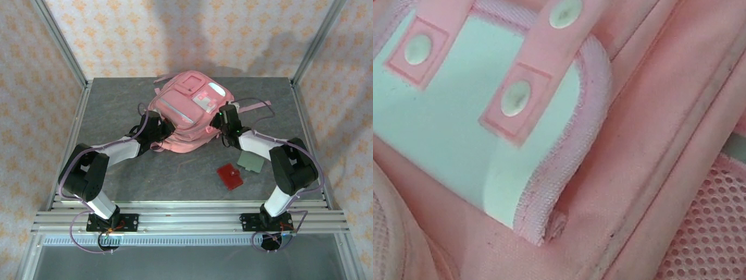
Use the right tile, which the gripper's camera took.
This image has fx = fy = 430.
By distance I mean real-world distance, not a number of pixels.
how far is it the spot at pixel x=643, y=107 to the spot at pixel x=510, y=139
About 4.4cm, straight-line.

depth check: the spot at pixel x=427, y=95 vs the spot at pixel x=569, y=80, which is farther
the spot at pixel x=427, y=95

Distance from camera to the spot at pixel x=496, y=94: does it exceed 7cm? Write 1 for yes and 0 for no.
1

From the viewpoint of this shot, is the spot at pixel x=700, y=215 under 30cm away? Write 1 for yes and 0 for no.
1

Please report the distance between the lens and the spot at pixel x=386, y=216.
That's 14.2cm.

